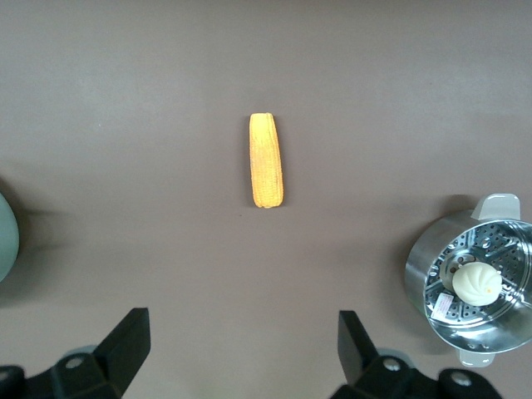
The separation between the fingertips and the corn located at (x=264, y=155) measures 0.372 m.
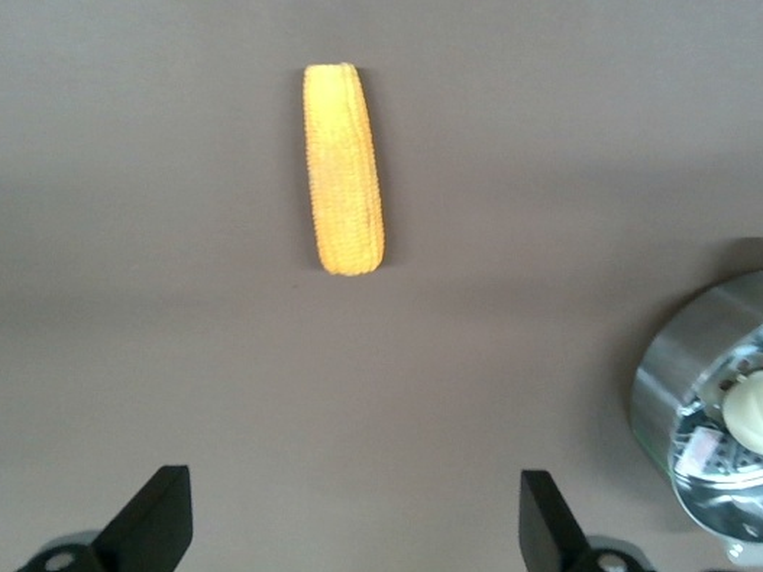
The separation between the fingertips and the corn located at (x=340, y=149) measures 0.274 m.
